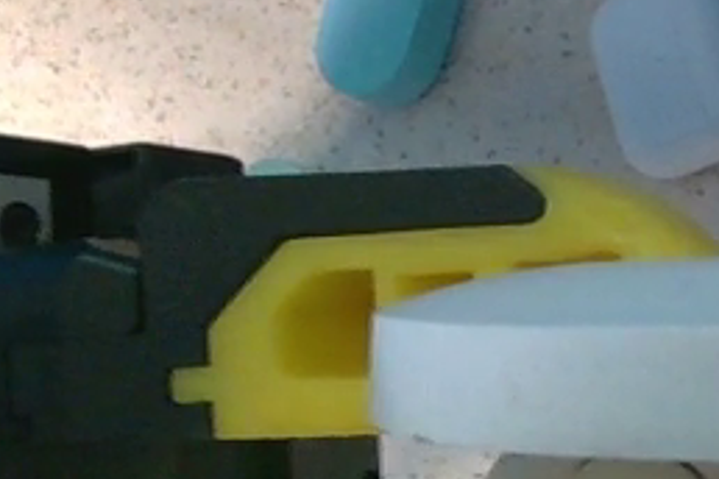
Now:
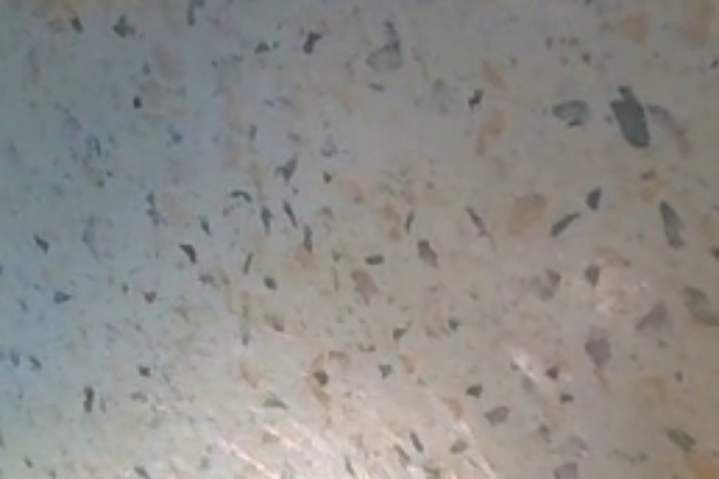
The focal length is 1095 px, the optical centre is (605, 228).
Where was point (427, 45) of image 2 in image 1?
out of view
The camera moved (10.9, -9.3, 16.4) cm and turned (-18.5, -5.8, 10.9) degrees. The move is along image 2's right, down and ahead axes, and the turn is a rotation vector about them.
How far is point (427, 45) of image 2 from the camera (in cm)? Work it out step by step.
Same point in image 1: out of view, so can't triangulate
Depth by eye ≈ 10.1 cm
